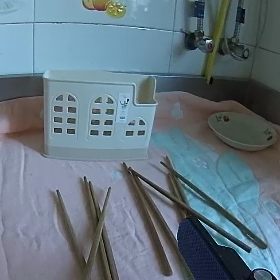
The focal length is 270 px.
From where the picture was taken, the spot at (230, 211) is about 40.4cm away.
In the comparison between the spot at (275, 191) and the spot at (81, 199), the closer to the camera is the spot at (81, 199).
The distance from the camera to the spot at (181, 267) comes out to 29.7cm.
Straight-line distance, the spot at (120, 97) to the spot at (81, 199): 17.2cm.
